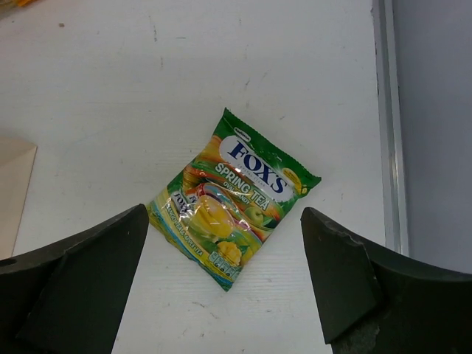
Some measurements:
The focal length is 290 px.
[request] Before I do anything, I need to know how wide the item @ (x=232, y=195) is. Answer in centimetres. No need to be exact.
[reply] 16 cm or so.
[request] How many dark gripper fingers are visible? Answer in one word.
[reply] Two
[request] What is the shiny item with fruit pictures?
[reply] A Fox's candy bag
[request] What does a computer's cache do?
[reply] It keeps frequently used data close at hand so it can be accessed faster.
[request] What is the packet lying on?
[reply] The packet is lying on a white surface.
